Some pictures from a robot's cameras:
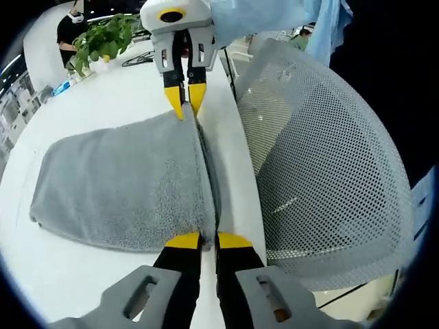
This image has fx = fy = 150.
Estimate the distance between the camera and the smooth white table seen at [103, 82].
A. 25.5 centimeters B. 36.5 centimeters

B.

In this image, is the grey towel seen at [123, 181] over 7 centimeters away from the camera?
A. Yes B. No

A.

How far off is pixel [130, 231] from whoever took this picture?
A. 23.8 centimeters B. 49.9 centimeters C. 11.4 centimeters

C.

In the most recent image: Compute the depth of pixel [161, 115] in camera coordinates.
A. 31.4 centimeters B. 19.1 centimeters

B.

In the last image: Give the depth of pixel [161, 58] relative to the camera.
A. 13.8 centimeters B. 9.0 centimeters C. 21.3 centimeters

A.

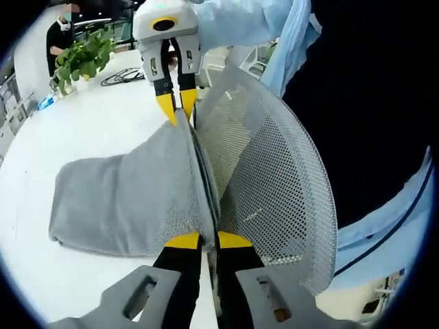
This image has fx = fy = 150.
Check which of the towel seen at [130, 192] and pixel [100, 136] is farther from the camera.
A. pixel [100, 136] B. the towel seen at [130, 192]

A.

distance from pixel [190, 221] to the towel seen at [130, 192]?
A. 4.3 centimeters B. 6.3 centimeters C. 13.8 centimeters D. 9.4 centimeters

C.

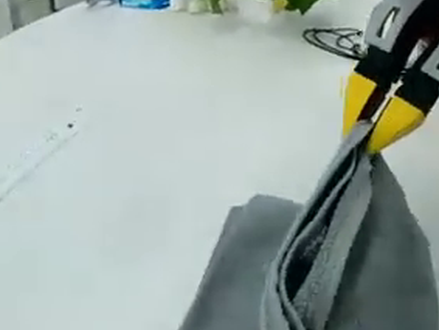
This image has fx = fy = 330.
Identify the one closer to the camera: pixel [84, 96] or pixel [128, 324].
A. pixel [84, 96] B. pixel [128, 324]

B.

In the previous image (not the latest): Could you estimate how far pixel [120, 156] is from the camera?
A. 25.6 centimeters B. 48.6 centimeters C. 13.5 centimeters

A.

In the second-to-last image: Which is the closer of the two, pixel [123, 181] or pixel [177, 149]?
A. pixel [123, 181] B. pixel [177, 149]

B.

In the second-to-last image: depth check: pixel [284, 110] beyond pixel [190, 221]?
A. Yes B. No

A.

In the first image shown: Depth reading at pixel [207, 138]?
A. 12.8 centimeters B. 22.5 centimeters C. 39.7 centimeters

B.

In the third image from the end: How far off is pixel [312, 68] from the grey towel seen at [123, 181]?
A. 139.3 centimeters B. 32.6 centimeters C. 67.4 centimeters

B.

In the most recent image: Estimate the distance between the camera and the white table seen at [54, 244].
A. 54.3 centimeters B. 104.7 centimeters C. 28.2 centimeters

C.

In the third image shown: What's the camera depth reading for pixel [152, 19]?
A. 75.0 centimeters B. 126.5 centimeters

A.

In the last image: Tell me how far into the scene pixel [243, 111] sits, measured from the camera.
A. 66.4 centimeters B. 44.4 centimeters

B.

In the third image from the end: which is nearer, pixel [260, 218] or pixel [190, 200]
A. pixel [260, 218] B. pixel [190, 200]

B.

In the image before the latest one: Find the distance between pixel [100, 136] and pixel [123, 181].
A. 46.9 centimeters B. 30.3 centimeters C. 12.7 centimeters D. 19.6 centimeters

D.

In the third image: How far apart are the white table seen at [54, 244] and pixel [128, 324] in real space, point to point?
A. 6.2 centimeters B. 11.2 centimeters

B.

